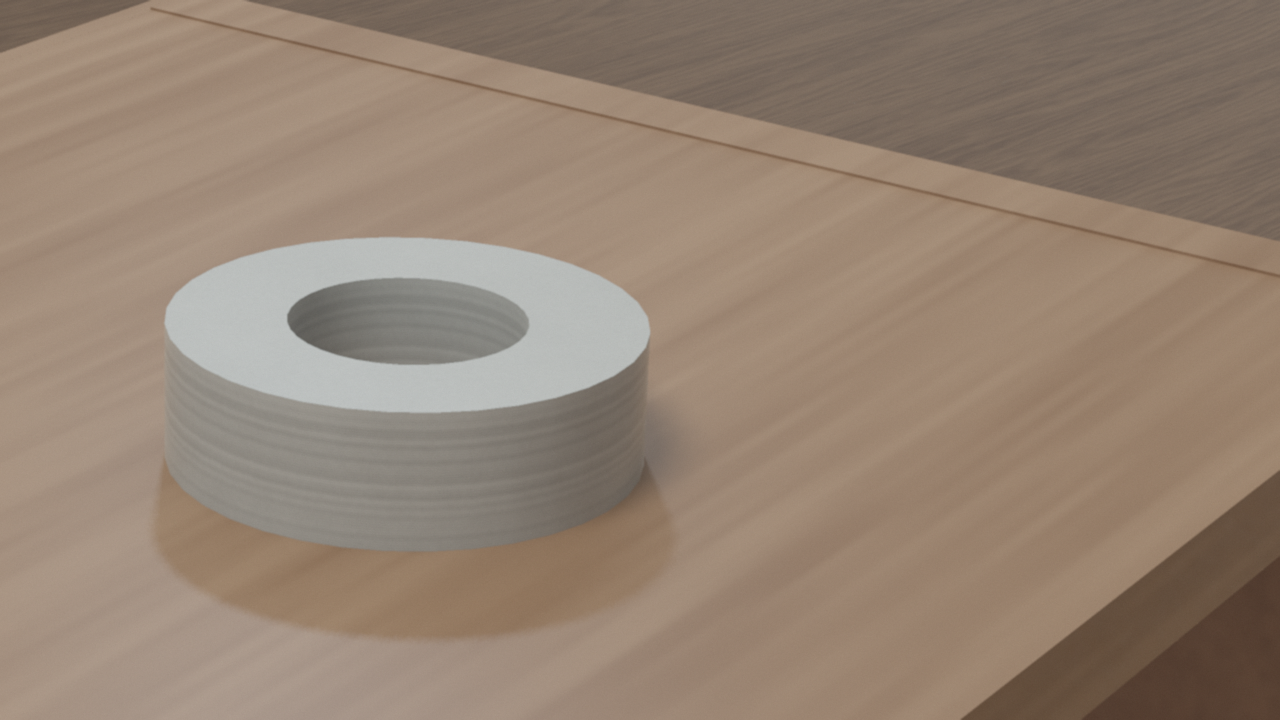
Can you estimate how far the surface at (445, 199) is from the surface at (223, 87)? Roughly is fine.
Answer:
About 0.07 m.
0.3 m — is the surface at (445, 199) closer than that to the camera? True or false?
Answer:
False.
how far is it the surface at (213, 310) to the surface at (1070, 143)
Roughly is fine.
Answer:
About 3.29 m.
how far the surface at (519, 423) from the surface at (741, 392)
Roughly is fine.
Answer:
About 0.06 m.
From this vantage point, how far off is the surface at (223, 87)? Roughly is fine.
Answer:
About 0.68 m.
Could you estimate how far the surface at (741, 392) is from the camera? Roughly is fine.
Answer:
About 0.56 m.
